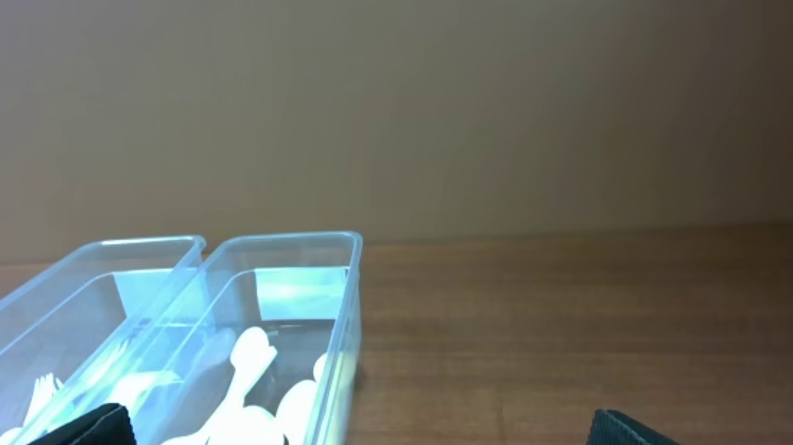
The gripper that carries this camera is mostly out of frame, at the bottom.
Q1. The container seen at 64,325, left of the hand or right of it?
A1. left

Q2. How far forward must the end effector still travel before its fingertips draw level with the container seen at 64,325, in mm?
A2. about 279mm

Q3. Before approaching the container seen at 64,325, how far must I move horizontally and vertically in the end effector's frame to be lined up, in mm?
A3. left: 266mm and down: 156mm

